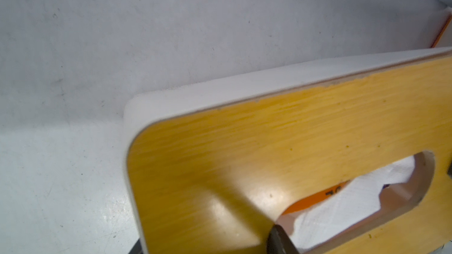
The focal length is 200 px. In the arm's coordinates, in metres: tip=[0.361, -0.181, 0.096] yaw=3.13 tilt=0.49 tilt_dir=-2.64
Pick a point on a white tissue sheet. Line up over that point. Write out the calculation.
White tissue sheet: at (355, 203)
Going straight down, the gripper lands at: (198, 240)
Offset right in the picture: about 0.078 m
Offset up in the picture: about 0.011 m
Picture right, in the arm's axes = (cos(yaw), sin(yaw)) = (cos(3.13), sin(3.13)) = (-1.000, 0.012)
Picture up, in the arm's axes = (-sin(yaw), cos(yaw)) = (-0.012, -1.000)
Move = offset right * picture right + offset up * picture up = 0.078 * (-1.000, 0.012) + 0.011 * (-0.012, -1.000) = (-0.078, -0.010) m
Target = tip + move = (0.361, -0.181) + (-0.078, -0.010) = (0.283, -0.191) m
Distance to move = sqrt((-0.078)^2 + (-0.010)^2) = 0.079 m
Lined up before moving (within 0.02 m)? 0.079 >= 0.02, so no
